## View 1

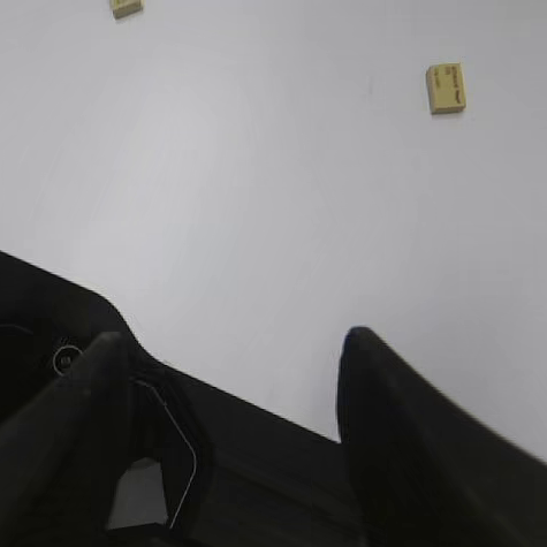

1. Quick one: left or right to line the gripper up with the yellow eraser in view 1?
right
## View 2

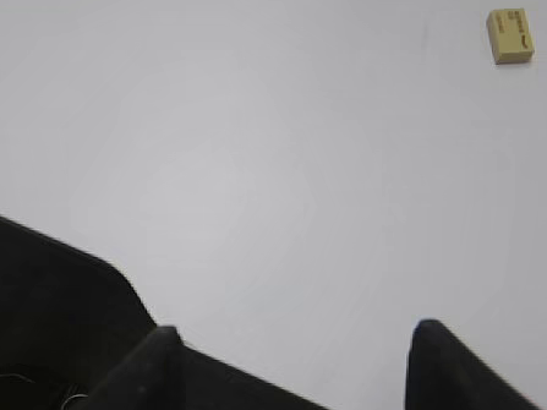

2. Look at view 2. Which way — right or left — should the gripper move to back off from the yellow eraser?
left
